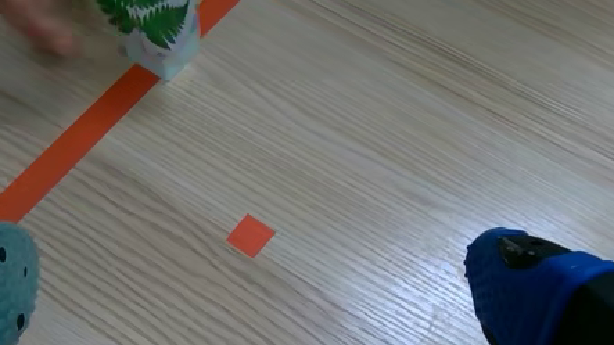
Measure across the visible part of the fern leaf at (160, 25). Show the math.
Actual span ≈ 2.3 cm
Opposite edges: (150, 38), (176, 6)
Apparent span = sqrt((176 - 150)^2 + (38 - 6)^2) = 41 px
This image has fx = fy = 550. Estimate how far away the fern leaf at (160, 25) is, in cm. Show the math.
Distance = focal length * actual span / apparent span = 550 * 2.3 / 41 = 30.9 cm
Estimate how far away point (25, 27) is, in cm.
30.3
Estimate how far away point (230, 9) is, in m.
0.36
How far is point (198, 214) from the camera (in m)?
0.30
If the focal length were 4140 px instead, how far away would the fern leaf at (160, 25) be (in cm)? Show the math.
Distance = focal length * actual span / apparent span = 4140 * 2.3 / 41 = 232.2 cm
